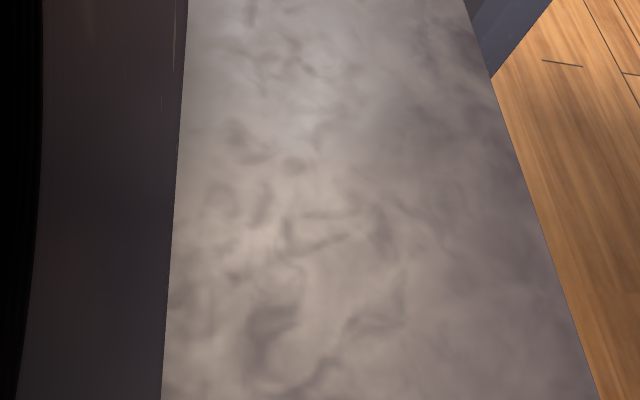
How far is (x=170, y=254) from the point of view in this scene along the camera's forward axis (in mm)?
236

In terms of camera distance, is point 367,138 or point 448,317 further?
point 367,138

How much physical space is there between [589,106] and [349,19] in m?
1.06

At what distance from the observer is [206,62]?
0.32 meters

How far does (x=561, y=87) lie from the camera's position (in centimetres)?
122.6

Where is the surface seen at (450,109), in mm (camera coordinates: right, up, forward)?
(96, 66, 358)

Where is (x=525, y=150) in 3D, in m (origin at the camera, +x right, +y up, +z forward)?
(0.453, 0.109, 1.074)

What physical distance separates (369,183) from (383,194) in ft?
0.04

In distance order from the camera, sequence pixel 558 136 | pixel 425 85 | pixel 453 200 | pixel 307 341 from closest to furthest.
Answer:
pixel 307 341
pixel 453 200
pixel 425 85
pixel 558 136

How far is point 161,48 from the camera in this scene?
79mm

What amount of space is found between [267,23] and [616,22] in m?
1.50

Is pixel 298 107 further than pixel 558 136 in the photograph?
No

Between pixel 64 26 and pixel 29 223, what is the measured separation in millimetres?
190

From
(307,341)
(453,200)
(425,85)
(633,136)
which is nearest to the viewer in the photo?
(307,341)

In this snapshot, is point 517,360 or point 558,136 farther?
point 558,136

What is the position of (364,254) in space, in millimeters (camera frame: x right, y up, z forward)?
(25, -31, 278)

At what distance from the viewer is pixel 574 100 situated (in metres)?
1.21

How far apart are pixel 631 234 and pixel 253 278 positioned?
1.04 meters

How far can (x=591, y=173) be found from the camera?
3.586 ft

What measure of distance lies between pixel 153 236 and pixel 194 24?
11.08 inches

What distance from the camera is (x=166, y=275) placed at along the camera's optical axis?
0.614 feet

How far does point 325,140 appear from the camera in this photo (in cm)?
31.2

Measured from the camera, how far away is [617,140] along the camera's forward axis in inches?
46.38
